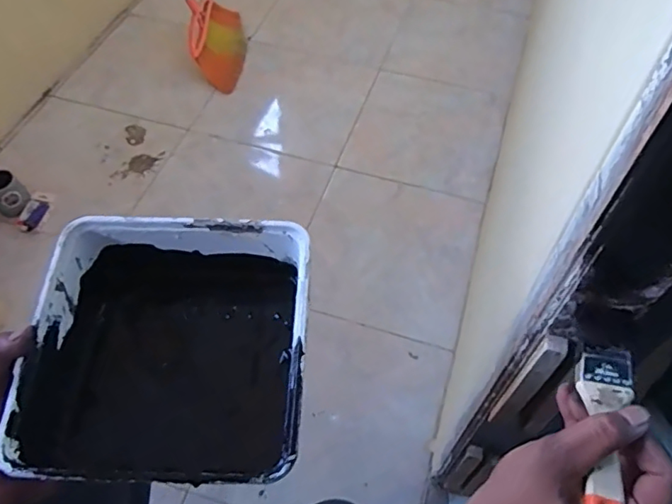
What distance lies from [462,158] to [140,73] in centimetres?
88.7

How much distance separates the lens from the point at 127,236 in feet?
1.51

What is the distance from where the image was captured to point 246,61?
1545 millimetres

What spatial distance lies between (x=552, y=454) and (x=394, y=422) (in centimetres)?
69.9

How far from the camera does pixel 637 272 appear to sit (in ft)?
1.22

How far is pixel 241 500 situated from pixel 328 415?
8.08 inches

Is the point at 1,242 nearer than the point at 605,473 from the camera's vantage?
No

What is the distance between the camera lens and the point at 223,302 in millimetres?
481

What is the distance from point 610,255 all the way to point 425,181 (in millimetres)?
966

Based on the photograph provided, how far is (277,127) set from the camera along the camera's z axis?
1.48 metres

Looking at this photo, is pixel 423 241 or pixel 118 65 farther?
pixel 118 65

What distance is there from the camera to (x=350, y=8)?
1.71 m

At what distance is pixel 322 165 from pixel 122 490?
2.958 feet

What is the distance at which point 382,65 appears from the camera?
60.16 inches

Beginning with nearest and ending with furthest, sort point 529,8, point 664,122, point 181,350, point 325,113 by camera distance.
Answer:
point 664,122 → point 181,350 → point 325,113 → point 529,8

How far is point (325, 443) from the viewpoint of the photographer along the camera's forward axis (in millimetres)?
976

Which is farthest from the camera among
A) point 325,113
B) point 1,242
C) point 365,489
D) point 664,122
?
point 325,113

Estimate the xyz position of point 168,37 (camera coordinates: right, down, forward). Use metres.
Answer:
(-0.466, -0.598, 1.582)

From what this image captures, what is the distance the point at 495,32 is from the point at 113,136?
1.12m

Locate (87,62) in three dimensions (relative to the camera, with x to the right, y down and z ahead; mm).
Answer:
(-677, -516, 1554)

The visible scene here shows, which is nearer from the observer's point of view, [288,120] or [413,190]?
[413,190]

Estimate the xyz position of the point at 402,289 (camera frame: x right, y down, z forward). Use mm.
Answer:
(144, 82, 1184)

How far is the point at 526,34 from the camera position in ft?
5.34
